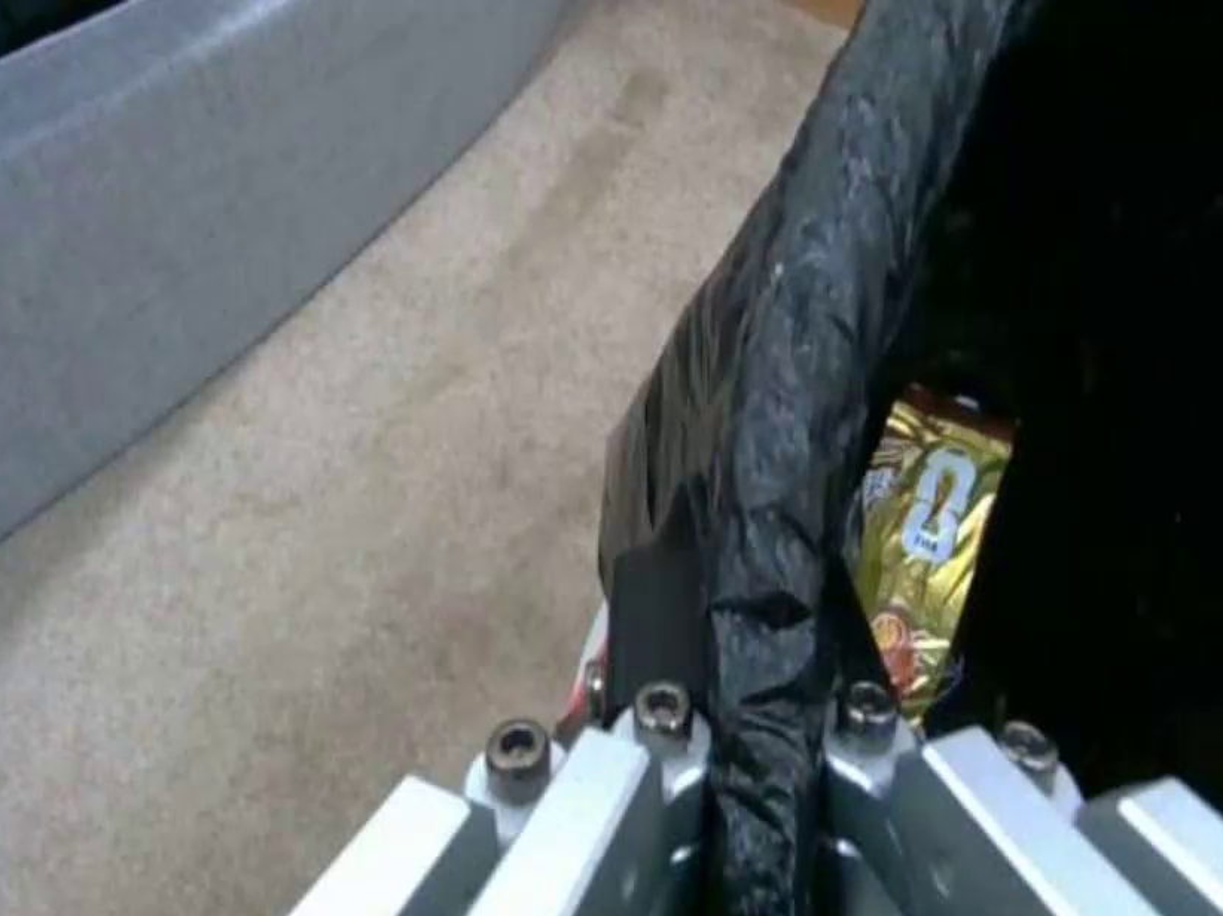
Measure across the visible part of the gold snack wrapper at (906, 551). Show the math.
True span ≈ 4.0 cm
Edge pixels: (864, 538), (973, 571)
Apparent span = sqrt((973 - 864)^2 + (571 - 538)^2) = 114 px
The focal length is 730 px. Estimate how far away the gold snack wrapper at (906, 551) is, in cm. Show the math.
Distance from the camera = focal length * true span / apparent span = 730 * 4.0 / 114 = 25.6 cm
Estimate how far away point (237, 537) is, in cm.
47.4
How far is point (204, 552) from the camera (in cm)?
46.7
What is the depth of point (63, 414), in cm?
43.8
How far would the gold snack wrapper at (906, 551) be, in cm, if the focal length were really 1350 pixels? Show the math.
Distance from the camera = focal length * true span / apparent span = 1350 * 4.0 / 114 = 47.4 cm
